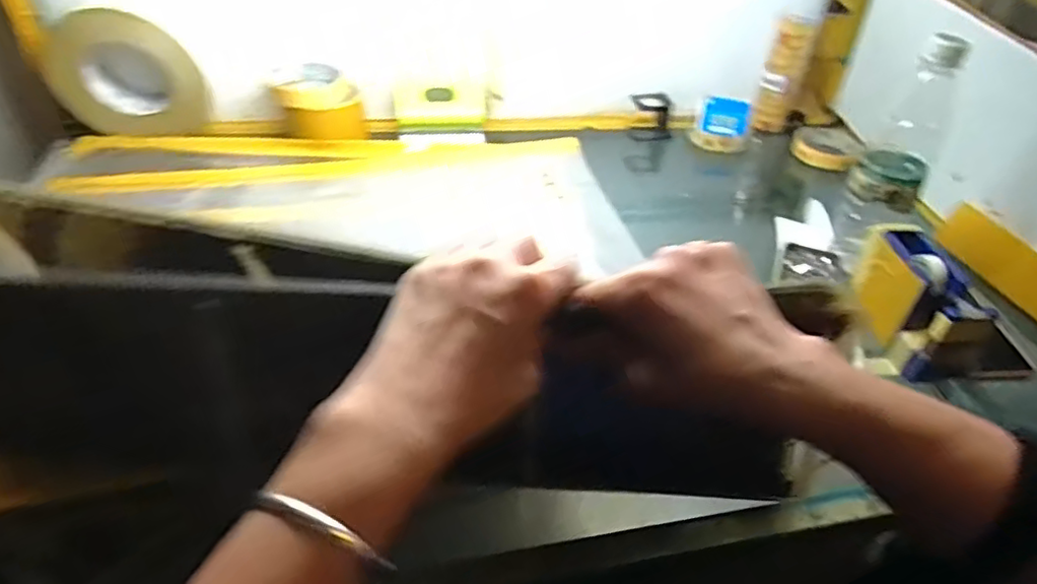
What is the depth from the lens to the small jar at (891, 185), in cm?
61.1
